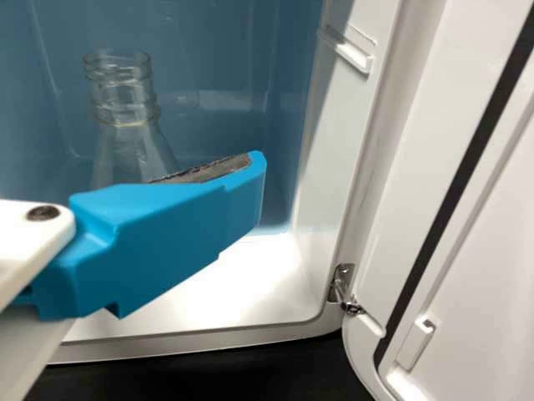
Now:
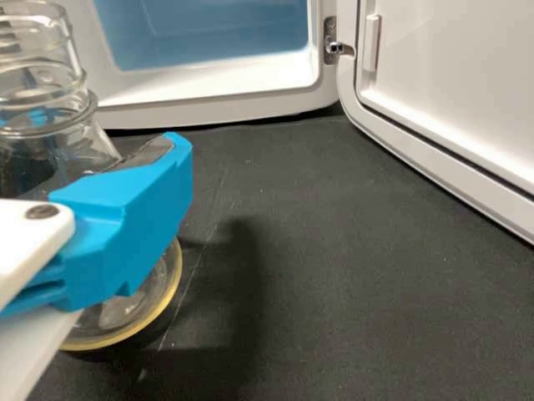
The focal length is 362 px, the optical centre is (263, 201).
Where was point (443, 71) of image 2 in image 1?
out of view
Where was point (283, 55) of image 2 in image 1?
[258, 240]
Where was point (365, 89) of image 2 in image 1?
[390, 373]
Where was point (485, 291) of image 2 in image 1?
out of view
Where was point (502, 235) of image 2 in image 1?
out of view
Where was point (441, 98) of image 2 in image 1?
out of view
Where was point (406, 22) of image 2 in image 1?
[484, 370]
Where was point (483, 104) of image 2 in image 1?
out of view
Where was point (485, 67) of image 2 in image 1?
out of view
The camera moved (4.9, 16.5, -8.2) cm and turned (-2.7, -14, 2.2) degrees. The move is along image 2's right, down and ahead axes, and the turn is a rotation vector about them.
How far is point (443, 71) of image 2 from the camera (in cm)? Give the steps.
Same point in image 1: out of view, so can't triangulate
Depth by eye ≈ 20.0 cm
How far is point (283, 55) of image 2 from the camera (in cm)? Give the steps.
Same point in image 1: (258, 240)
Lens distortion: small
With the camera's turn undone = (258, 240) rotated by (2.7, 14, -2.2) degrees = (349, 222)
Parallax in y = 222 − 55 = 167 px
Pixels from centre = 222 − 201 = 21 px
Depth = (focal length × move down − pixels from centre × move ahead) / parallax = (362 × 16.5 − 21 × (-8.2)) / 167 = (5973 − (-172.2)) / 167 = 6145.2 / 167 = 36.8 cm
